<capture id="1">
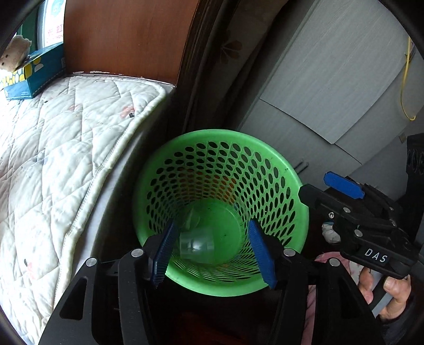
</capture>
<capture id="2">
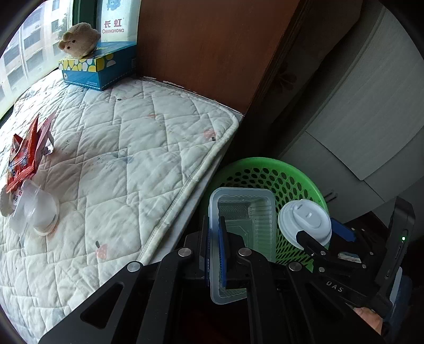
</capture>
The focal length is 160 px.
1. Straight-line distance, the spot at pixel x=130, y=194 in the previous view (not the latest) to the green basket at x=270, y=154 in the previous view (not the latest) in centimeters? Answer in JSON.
{"estimate_cm": 24}
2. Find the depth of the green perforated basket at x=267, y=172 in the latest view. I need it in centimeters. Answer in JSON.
{"estimate_cm": 35}
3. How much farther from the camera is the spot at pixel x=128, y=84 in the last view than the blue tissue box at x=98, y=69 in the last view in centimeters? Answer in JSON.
{"estimate_cm": 8}
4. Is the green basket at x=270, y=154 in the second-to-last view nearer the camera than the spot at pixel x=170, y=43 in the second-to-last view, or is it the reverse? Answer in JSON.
{"estimate": "spot at pixel x=170, y=43 in the second-to-last view"}
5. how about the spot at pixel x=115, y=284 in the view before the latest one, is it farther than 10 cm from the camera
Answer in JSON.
{"estimate": false}
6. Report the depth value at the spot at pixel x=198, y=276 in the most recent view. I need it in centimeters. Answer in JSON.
{"estimate_cm": 6}
